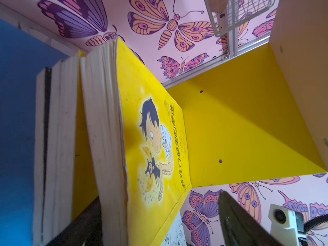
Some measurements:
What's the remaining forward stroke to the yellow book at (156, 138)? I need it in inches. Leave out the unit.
2.0

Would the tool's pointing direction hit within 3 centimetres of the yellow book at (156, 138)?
yes

